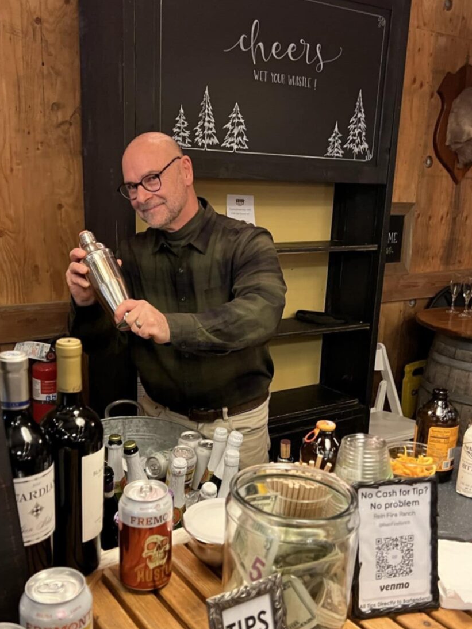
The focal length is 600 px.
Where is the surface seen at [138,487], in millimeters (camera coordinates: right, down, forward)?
(-140, 249, 851)

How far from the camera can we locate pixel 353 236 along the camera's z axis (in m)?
3.10

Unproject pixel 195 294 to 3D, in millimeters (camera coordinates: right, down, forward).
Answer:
(-139, -66, 2046)

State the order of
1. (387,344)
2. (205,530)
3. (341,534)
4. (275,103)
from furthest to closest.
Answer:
(387,344)
(275,103)
(205,530)
(341,534)

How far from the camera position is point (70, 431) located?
83 cm

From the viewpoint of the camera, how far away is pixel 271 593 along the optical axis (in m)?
0.70

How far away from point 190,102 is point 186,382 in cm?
100

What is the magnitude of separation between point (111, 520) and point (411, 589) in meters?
0.55

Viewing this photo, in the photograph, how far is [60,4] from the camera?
228cm

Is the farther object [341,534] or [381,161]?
[381,161]

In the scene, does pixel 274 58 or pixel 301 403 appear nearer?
pixel 274 58

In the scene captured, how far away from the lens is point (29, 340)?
2395mm

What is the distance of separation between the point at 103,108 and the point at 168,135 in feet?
0.84

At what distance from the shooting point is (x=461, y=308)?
375 centimetres

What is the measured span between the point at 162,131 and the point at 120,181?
0.76 feet

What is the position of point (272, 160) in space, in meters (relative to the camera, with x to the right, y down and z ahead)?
(0.15, -0.61, 2.45)

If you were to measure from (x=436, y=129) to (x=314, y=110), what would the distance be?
4.36ft

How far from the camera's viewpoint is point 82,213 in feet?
8.01

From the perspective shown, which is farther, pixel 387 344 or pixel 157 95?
pixel 387 344

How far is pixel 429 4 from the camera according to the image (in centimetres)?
341

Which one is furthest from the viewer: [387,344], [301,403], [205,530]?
[387,344]

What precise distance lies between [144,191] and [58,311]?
78 cm

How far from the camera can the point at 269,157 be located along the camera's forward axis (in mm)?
2447
